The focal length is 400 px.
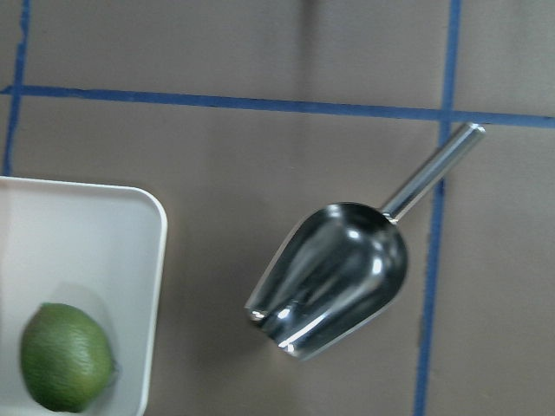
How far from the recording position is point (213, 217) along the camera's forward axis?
369 millimetres

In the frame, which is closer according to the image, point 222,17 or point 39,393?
point 39,393

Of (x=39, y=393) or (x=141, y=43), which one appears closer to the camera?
(x=39, y=393)

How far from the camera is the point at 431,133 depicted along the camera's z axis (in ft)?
1.177

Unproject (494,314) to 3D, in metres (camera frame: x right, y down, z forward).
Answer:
(0.191, 0.095, 0.354)

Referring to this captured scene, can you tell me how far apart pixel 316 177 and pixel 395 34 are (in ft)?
0.487

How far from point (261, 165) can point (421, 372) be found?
0.769 ft

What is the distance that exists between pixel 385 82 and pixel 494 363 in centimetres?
26.8

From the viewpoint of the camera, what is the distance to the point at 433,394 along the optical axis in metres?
0.355

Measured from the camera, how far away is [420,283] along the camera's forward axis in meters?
0.357

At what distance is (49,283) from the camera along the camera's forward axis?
0.371m

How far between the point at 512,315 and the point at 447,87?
210 mm

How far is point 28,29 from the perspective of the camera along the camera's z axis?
1.255 ft

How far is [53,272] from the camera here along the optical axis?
37.1 centimetres

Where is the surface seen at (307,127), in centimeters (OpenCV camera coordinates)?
(2.6, -7.2, 36.6)

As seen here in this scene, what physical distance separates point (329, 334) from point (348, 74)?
23.1cm

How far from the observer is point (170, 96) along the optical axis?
0.373m

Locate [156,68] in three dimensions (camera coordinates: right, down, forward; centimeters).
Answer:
(-11.4, -12.9, 37.5)

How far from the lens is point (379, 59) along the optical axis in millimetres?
363

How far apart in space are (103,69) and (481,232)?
1.239ft

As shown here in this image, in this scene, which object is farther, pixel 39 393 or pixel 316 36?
pixel 316 36
